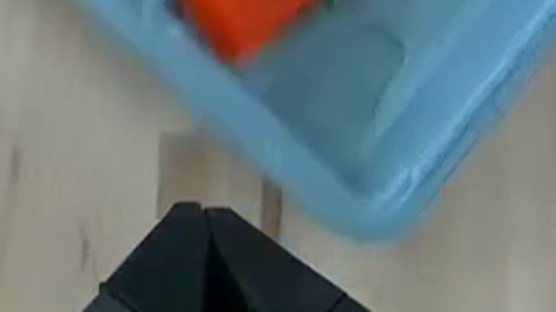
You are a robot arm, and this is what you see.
Question: Give the 3D distance separating the spot at pixel x=179, y=237 and the spot at pixel x=395, y=244. A rough figure will do.
Answer: 8 cm

Question: Please report the distance between the lens and the spot at pixel x=158, y=308. A rough figure will do.
Answer: 7 cm

Question: For the spot at pixel x=179, y=237 and the spot at pixel x=526, y=300, whose distance to the camera is larger?
Answer: The spot at pixel x=526, y=300

Question: What distance is there between the spot at pixel x=91, y=216 and the spot at pixel x=526, y=300? A rough figure will do.
Answer: 10 cm

Question: What's the depth to the spot at pixel x=91, y=216? A rough figure will do.
Answer: 14 cm

Question: Is the spot at pixel x=397, y=289 farther from the camera than the spot at pixel x=31, y=227, or is it the other way around?
Answer: The spot at pixel x=397, y=289

Question: Please give distance of the spot at pixel x=158, y=308 from the spot at pixel x=31, y=227. A rough figure will do.
Answer: 7 cm

